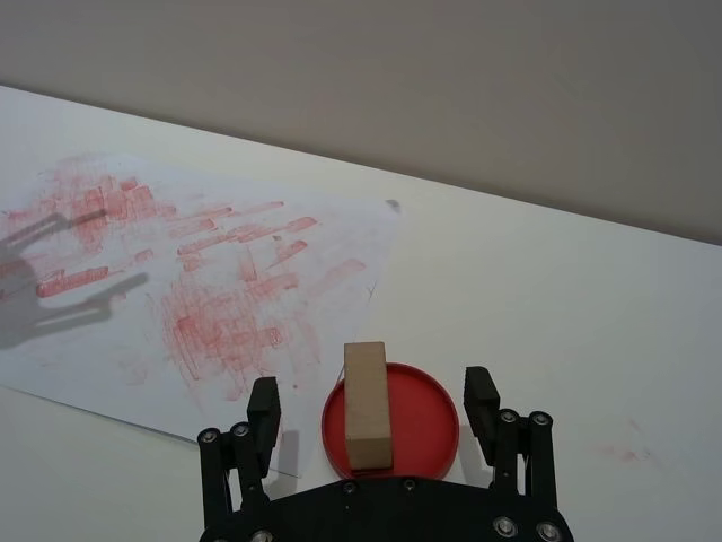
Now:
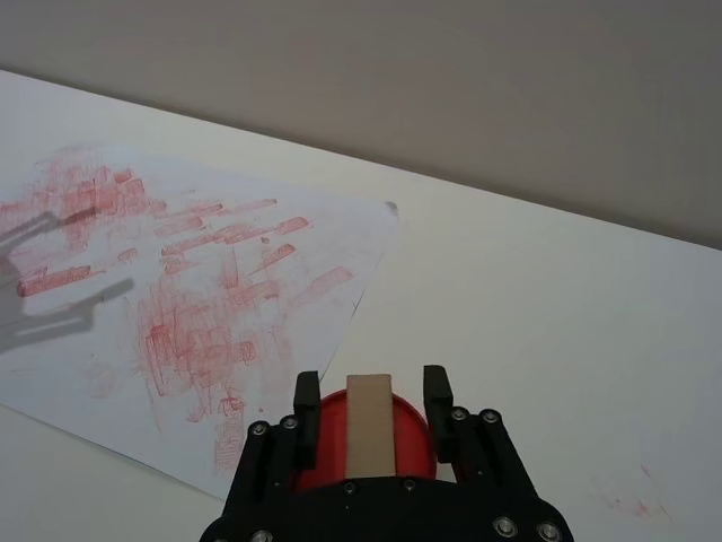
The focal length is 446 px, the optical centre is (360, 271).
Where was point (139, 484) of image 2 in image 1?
[184, 461]
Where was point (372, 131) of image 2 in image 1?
[369, 138]
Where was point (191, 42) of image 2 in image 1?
[193, 57]
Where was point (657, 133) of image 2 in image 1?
[623, 133]
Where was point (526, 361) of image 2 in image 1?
[528, 332]
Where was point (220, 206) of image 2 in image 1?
[229, 208]
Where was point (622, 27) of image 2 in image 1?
[591, 42]
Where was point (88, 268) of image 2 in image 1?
[106, 268]
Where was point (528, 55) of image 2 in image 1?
[512, 67]
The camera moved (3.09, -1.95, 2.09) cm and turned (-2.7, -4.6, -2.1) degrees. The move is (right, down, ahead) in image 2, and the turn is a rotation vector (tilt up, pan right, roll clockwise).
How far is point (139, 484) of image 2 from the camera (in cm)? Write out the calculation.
In image 1: (184, 461)
Lens distortion: small
Corrected for the turn = (184, 461) rotated by (2.7, 4.6, 2.1) degrees = (221, 426)
Parallax in x = 221 - 139 = 82 px
Pixels from centre = 221 - 360 = -139 px
Depth = (focal length * move right - pixels from centre * move ahead) / parallax = (446 * 3.09 - (-139) * 2.09) / 82 = (1378.14 - (-290.51)) / 82 = 1668.65 / 82 = 20.3 cm
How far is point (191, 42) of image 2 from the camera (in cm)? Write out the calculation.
In image 1: (193, 57)
Lens distortion: small
Corrected for the turn = (193, 57) rotated by (2.7, 4.6, 2.1) degrees = (237, 31)
Parallax in x = 237 - 191 = 46 px
Pixels from centre = 237 - 360 = -123 px
Depth = (focal length * move right - pixels from centre * move ahead) / parallax = (446 * 3.09 - (-123) * 2.09) / 46 = (1378.14 - (-257.07)) / 46 = 1635.21 / 46 = 35.5 cm
